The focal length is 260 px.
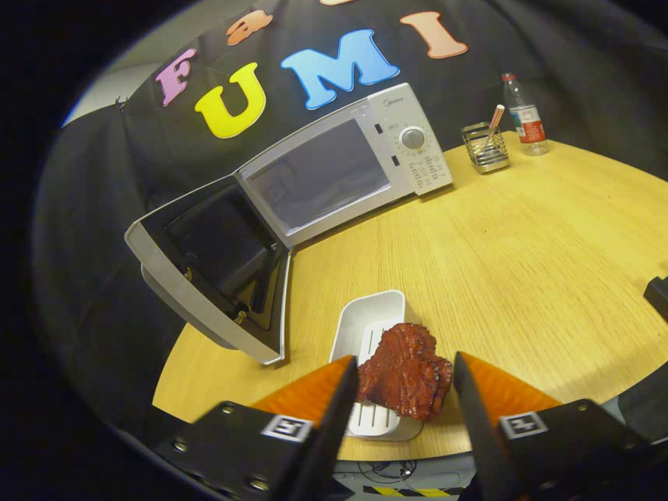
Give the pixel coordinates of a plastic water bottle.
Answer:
(528,118)

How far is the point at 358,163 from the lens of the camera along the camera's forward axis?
0.470 m

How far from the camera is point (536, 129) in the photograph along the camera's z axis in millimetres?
330

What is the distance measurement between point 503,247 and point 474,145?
0.913 feet

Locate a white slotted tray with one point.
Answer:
[368,322]

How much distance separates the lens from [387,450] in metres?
0.150

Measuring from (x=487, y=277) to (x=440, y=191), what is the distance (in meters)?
0.266

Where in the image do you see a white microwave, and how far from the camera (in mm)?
[400,134], 379 mm

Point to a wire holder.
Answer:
(486, 150)

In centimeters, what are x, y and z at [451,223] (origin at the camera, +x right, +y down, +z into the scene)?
(17.2, -4.7, 34.9)

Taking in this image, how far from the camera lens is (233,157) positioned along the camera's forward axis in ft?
2.981

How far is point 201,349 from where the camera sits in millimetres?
491

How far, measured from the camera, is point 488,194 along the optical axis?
355mm

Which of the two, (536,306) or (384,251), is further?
(384,251)

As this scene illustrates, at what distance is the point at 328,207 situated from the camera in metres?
0.544

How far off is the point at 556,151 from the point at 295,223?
59.6cm

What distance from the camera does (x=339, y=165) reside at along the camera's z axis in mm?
477

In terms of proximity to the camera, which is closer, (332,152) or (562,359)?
(562,359)

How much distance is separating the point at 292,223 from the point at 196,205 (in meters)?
0.290

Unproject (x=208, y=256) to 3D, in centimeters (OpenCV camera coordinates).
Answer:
(-14.9, 0.7, 27.4)

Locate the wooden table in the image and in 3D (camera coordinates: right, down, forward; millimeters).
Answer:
(541, 255), at (219, 5, 210)
